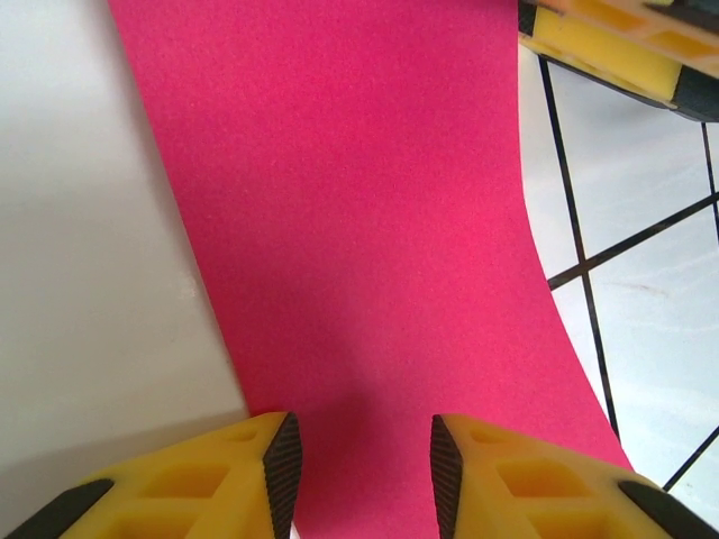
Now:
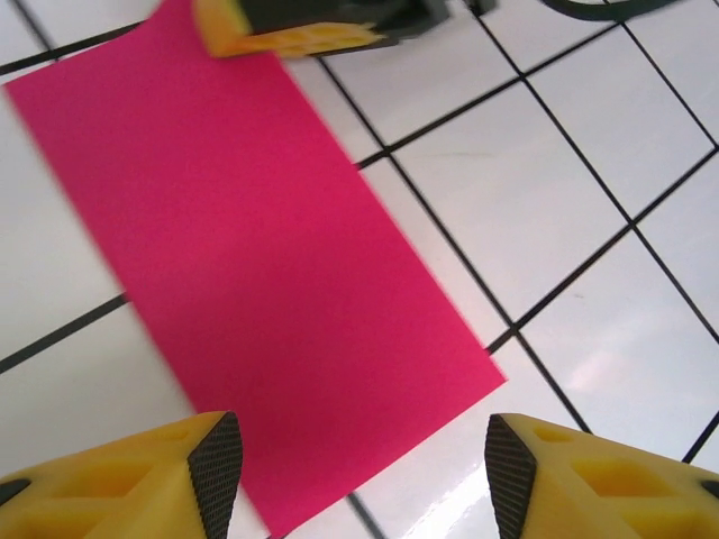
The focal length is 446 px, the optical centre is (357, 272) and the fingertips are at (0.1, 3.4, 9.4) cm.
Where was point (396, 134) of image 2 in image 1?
[597, 244]
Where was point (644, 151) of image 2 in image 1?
out of view
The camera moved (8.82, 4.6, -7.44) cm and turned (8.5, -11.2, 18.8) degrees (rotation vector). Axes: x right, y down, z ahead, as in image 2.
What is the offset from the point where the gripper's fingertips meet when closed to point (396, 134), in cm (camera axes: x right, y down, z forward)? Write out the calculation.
Same point in image 1: (597, 244)
Lens distortion: small
With the camera's turn undone = (597, 244) rotated by (-8.5, 11.2, -18.8) degrees = (704, 209)
Parallax in x = 704 - 396 = 308 px
Pixels from centre = 704 - 357 = 347 px
Depth = (focal length * move right - pixels from centre * move ahead) / parallax = (446 * 8.82 - 347 * (-7.44)) / 308 = (3933.72 - (-2581.68)) / 308 = 6515.4 / 308 = 21.2 cm
Right of the camera = (x - centre x) * depth / focal length = (396 - 357) * 21.2 / 446 = 1.9 cm
Down from the camera = (y - centre y) * depth / focal length = (134 - 272) * 21.2 / 446 = -6.6 cm
Offset = (right, down, depth) - fingertips = (1.9, -6.6, 21.2) - (0.1, 3.4, 9.4) = (1.8, -10.0, 11.8) cm
Between the fingers? no
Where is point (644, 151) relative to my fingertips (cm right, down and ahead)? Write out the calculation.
Same point in image 1: out of view, so can't triangulate
Estimated depth ≈ 25.5 cm
Right of the camera ≈ 16.6 cm
Down from the camera ≈ -7.0 cm
Offset = (right, down, depth) - fingertips = (16.6, -7.0, 25.5) - (0.1, 3.4, 9.4) = (16.5, -10.4, 16.1) cm
Between the fingers? no
